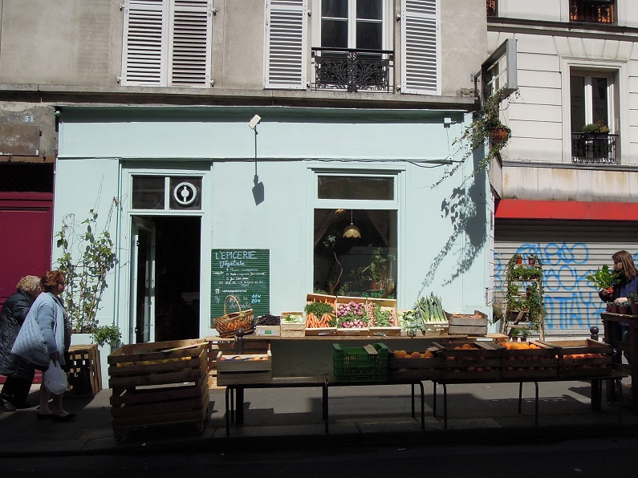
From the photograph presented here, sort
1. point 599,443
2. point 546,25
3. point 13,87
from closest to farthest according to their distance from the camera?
point 599,443 < point 13,87 < point 546,25

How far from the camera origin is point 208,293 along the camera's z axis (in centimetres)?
883

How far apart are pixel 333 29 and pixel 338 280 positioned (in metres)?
4.20

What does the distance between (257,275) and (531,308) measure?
17.7 ft

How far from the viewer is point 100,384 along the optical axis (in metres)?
8.35

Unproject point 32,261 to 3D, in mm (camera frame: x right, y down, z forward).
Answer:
(-4416, 341, 8867)

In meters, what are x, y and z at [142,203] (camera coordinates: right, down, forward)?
(-2.78, -0.56, 9.01)

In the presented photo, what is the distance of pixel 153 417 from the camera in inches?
236

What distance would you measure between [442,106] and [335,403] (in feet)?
16.6

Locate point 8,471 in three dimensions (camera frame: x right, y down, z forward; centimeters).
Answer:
(-290, 218, 538)

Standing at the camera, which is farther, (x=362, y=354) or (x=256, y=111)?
(x=256, y=111)

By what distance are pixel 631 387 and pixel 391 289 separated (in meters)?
3.63

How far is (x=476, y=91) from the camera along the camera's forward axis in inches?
368

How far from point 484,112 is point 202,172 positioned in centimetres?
452

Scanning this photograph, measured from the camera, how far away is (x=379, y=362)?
6.15 m

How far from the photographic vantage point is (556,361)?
635 cm

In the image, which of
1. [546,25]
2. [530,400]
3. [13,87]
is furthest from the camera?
[546,25]

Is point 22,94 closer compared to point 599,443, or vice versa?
point 599,443

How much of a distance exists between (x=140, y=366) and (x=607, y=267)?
240 inches

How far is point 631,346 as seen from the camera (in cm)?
669

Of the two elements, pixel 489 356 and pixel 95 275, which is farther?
pixel 95 275

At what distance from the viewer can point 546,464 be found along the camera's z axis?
17.5ft

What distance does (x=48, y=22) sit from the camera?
9.04 m
